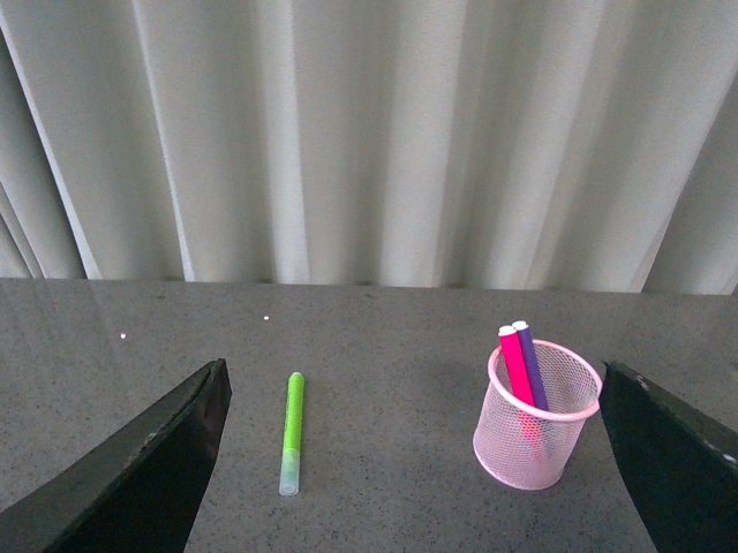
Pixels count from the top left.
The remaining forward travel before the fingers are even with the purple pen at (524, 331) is 22.9 cm.
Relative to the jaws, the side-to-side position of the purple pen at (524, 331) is 11.9 cm right.
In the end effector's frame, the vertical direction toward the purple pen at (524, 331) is down.
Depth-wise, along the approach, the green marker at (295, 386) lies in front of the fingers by 27.5 cm.
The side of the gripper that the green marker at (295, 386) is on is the left.
